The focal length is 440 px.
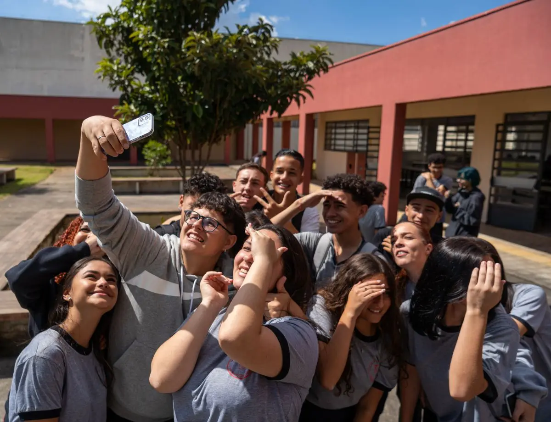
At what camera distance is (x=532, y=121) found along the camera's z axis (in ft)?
30.9

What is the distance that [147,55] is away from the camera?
16.3ft

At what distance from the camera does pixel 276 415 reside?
135cm

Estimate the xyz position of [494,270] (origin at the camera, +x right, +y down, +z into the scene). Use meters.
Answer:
(0.84, 0.23, 1.68)

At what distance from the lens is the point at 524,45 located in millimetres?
6254

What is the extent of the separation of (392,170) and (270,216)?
6431mm

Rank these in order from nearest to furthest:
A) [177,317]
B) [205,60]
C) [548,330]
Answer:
[177,317] < [548,330] < [205,60]

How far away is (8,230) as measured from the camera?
898cm

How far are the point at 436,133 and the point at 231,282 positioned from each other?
13625mm

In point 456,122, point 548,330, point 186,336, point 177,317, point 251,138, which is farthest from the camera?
point 251,138

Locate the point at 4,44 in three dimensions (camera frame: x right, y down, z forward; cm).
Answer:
(-1635, -1008, 2645)

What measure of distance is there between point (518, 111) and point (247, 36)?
746cm

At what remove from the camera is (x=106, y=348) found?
191cm

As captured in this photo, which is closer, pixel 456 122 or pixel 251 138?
pixel 456 122

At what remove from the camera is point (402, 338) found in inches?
80.2

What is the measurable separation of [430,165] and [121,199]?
9.80 meters

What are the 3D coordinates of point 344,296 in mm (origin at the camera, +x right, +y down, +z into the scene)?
(313, 388, 1993)

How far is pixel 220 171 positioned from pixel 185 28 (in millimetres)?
17275

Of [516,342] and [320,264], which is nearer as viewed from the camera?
[516,342]

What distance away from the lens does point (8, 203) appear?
40.2 feet

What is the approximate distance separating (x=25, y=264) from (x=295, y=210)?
1655mm

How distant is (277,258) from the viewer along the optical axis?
4.82 feet
